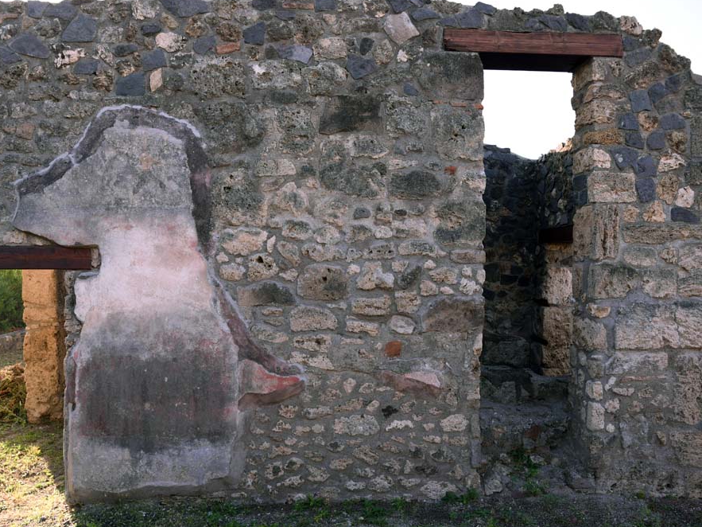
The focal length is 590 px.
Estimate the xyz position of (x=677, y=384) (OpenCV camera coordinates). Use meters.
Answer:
(2.17, 0.80, 3.99)

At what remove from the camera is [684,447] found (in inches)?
157

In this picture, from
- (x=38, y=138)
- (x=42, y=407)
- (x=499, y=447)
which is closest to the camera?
(x=38, y=138)

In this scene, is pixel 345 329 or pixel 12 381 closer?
pixel 345 329

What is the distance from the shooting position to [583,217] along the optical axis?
4.08 metres

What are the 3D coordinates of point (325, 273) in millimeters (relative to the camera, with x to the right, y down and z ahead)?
(-160, 62, 3695)

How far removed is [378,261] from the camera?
12.2 feet

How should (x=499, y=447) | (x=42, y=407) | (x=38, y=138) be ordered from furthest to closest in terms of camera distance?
(x=42, y=407) → (x=499, y=447) → (x=38, y=138)

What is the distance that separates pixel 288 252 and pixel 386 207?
0.68 m

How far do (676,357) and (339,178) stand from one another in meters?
2.53

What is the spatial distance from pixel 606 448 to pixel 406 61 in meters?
2.85

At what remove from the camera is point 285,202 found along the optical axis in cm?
367

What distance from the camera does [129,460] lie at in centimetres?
362

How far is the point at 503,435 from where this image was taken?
4.53 metres

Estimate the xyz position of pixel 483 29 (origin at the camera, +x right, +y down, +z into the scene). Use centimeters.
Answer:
(85, -150, 379)

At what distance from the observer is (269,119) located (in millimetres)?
3669

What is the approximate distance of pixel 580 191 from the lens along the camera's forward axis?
4088 mm

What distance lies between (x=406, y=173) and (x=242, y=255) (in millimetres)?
1152

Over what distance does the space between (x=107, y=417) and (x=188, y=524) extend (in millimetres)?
810

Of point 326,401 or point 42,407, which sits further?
point 42,407

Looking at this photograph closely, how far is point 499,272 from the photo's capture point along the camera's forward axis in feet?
20.4

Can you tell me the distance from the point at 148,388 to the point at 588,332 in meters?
2.89

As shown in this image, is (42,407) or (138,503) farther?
(42,407)
